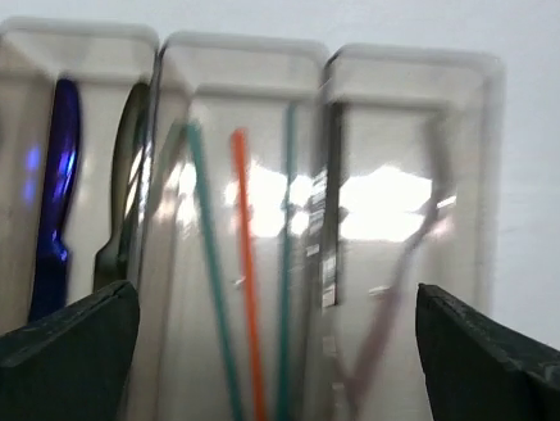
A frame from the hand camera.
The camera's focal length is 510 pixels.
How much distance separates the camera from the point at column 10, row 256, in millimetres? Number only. 289
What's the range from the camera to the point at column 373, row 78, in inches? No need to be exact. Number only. 10
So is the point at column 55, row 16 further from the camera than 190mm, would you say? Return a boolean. True
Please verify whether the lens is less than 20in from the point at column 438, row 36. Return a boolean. True
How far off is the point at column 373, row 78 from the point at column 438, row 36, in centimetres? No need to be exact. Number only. 7
